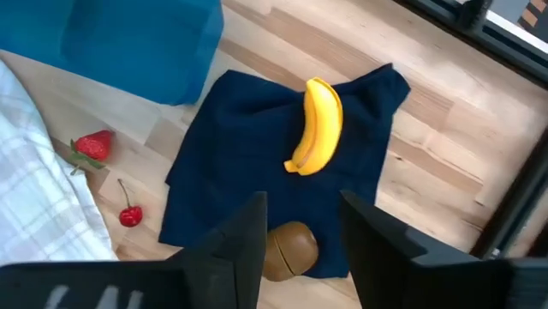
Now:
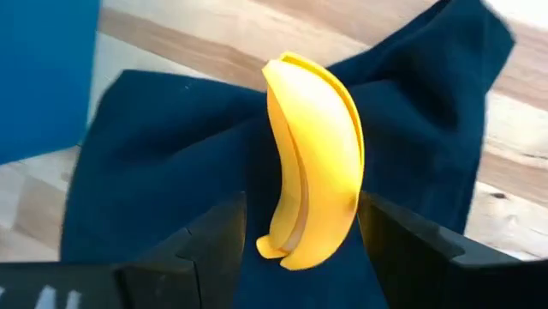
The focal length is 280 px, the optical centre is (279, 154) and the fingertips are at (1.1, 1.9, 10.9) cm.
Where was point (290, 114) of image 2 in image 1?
[317, 104]
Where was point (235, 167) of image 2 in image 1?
[281, 125]
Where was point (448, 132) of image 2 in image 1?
[376, 120]
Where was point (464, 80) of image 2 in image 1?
[384, 100]
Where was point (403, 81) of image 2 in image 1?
[362, 97]
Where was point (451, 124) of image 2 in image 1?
[378, 117]
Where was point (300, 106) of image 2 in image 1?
[320, 98]
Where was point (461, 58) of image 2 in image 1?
[383, 92]
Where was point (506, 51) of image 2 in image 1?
[405, 92]
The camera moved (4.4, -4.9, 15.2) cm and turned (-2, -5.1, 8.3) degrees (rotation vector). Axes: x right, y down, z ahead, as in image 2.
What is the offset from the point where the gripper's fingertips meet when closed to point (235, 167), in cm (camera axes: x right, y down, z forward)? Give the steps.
Match in image 1: (281, 125)
Lens distortion: small
Corrected for the turn = (281, 125) rotated by (2, 5.1, -8.3) degrees = (301, 113)
Shift in x = 301 - 235 = 66 px
Pixels from centre = 301 - 279 = 22 px
Depth = (focal length * move right - pixels from centre * move ahead) / shift = (280 * 4.4 - 22 * 15.2) / 66 = (1232 - 334.4) / 66 = 897.6 / 66 = 13.6 cm
Right of the camera = (x - centre x) * depth / focal length = (235 - 279) * 13.6 / 280 = -2.1 cm
Down from the camera = (y - centre y) * depth / focal length = (167 - 154) * 13.6 / 280 = 0.6 cm
From the fingertips = (right, down, depth) - fingertips = (-2.1, 0.6, 13.6) - (1.1, 1.9, 10.9) = (-3.2, -1.3, 2.7) cm
Would closing now pinch that exact spot? no
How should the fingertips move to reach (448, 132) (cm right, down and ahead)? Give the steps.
Match in image 1: (376, 120)
Lens distortion: small
Corrected for the turn = (376, 120) rotated by (2, 5.1, -8.3) degrees = (398, 93)
Shift in x = 398 - 448 = -50 px
Pixels from centre = 398 - 279 = 119 px
Depth = (focal length * move right - pixels from centre * move ahead) / shift = (280 * 4.4 - 119 * 15.2) / (-50) = (1232 - 1808.8) / (-50) = -576.8 / (-50) = 11.5 cm
Right of the camera = (x - centre x) * depth / focal length = (448 - 279) * 11.5 / 280 = 6.9 cm
Down from the camera = (y - centre y) * depth / focal length = (132 - 154) * 11.5 / 280 = -0.9 cm
From the fingertips = (right, down, depth) - fingertips = (6.9, -0.9, 11.5) - (1.1, 1.9, 10.9) = (5.8, -2.8, 0.6) cm
Would closing now pinch that exact spot? no
